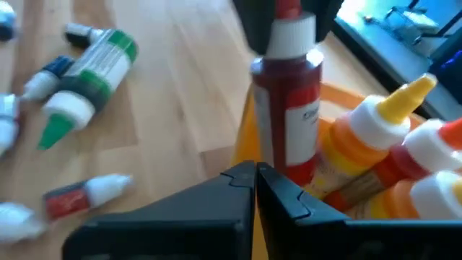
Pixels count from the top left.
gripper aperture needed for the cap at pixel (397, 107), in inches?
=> 0.5
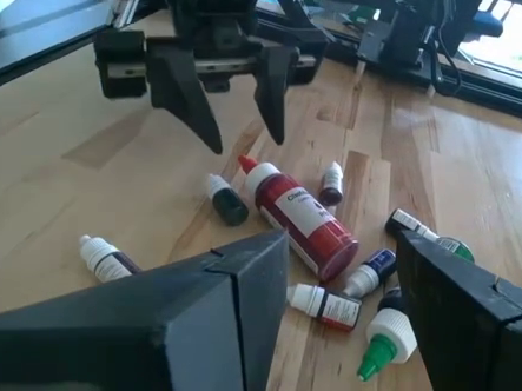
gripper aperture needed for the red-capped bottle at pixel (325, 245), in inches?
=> 1.2
